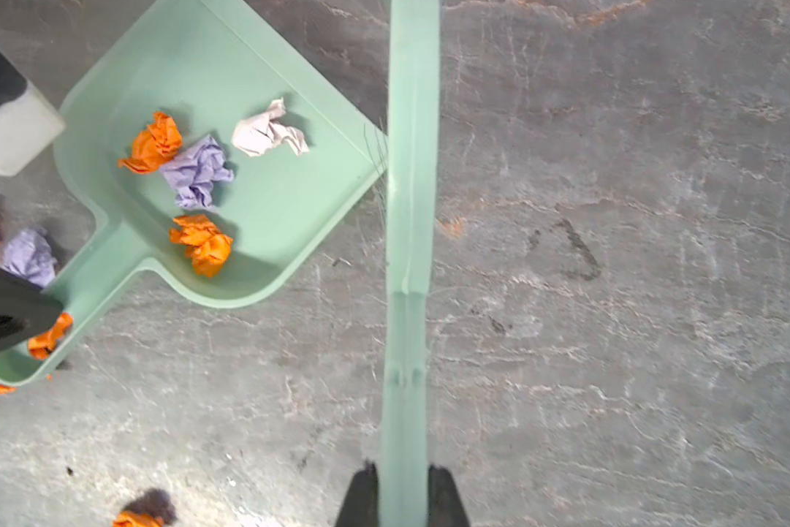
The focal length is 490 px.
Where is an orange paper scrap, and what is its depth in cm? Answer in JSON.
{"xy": [158, 142], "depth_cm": 28.4}
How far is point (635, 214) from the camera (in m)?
0.320
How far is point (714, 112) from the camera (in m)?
0.328
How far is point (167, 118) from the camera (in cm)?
28.6
